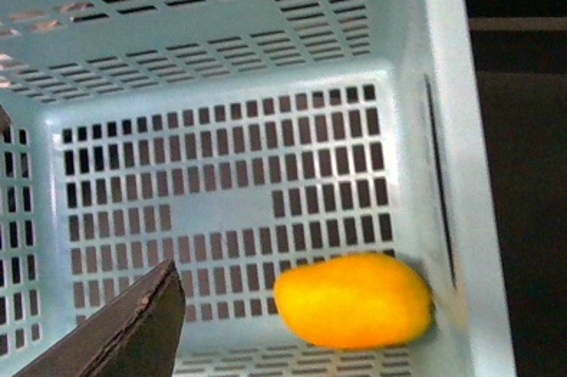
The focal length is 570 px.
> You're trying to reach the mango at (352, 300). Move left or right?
left
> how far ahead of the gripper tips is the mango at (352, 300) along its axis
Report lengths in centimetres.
19.8 centimetres
